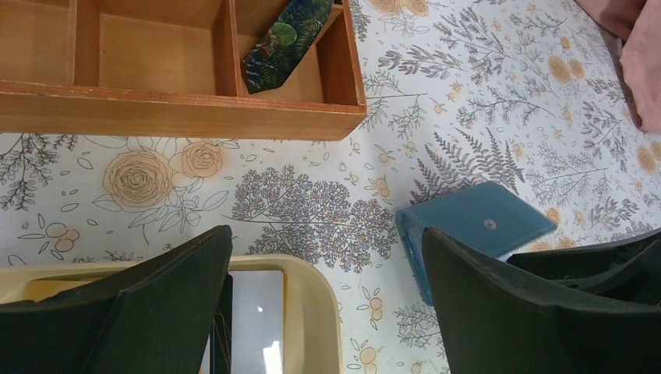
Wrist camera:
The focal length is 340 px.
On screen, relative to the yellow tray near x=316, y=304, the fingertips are higher.
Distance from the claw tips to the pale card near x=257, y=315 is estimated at 9 centimetres.
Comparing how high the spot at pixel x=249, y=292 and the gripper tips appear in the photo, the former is lower.
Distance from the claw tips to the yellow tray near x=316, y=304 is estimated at 8 centimetres.
